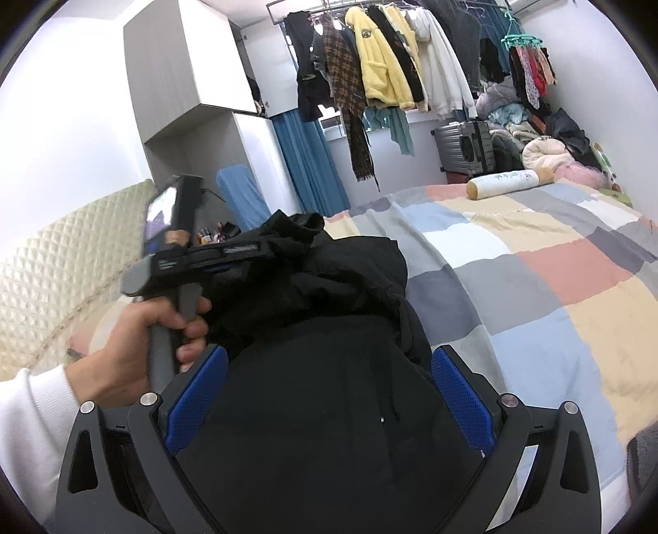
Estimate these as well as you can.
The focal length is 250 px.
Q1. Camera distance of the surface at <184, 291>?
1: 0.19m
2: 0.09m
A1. 1: 0.19m

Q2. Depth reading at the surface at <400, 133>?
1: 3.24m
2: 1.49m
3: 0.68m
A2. 2: 1.49m

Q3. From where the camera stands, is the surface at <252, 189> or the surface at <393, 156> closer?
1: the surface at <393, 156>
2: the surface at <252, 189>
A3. 2: the surface at <252, 189>

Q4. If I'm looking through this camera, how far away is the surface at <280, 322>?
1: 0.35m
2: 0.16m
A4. 1: 0.35m

